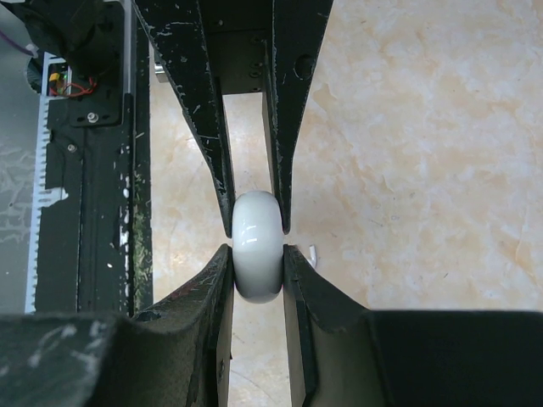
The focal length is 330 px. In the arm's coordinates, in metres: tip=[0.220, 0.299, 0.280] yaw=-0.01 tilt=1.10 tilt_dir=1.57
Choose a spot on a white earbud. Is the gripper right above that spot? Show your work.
White earbud: pixel (257, 229)
Where the gripper would land: (263, 251)
Offset right in the image ≈ -0.002 m
Offset up in the image ≈ 0.006 m
Image right, in the arm's axes = (cos(yaw), sin(yaw)) = (cos(-0.01), sin(-0.01)) = (1.000, -0.010)
Image up, in the arm's axes = (-sin(yaw), cos(yaw)) = (0.010, 1.000)
Move = offset right × image right + offset up × image up = -0.002 × (1.000, -0.010) + 0.006 × (0.010, 1.000) = (-0.002, 0.006) m
New position = tip + move = (0.220, 0.299) + (-0.002, 0.006) = (0.218, 0.305) m
Length of the move = √((-0.002)² + 0.006²) = 0.006 m
Lined up (within 0.02 m)? 0.006 < 0.02, so yes
